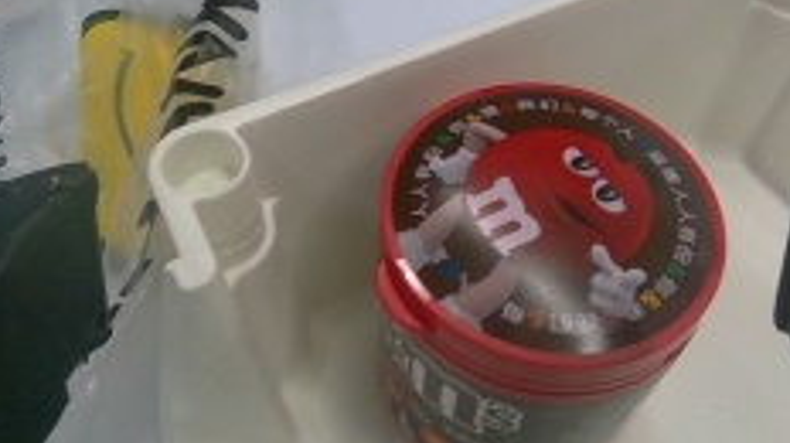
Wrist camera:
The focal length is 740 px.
- How wide is the lid located at (549, 267) from the gripper's point of view?
- 62 millimetres
- How far is the lid located at (549, 267) from where the picture was taken?
- 128 millimetres
